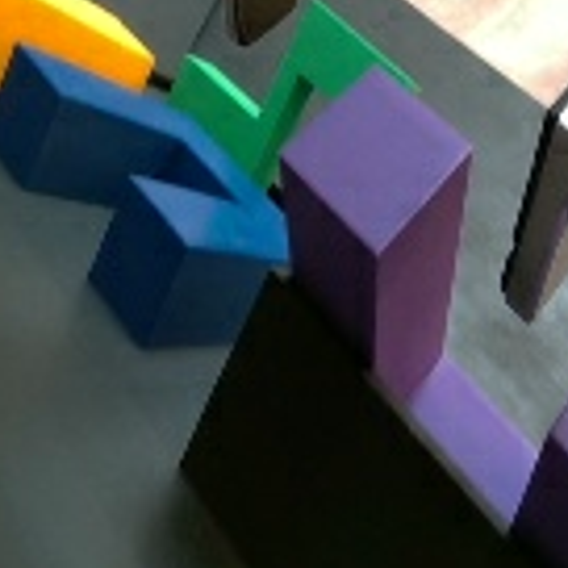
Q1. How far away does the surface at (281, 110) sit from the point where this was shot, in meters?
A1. 0.334m

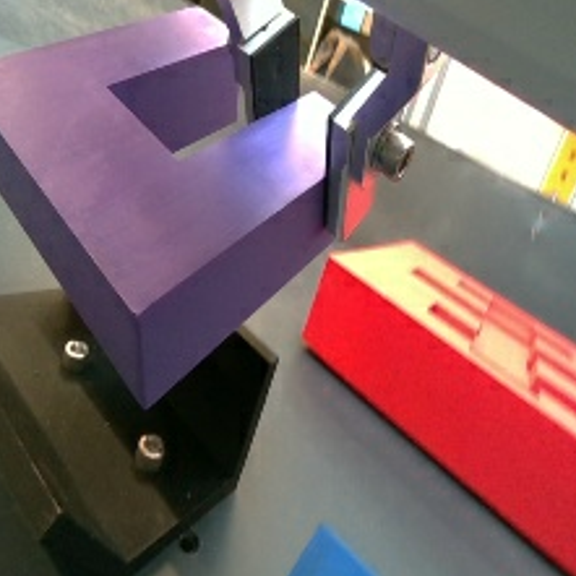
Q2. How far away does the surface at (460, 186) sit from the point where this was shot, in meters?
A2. 0.506m

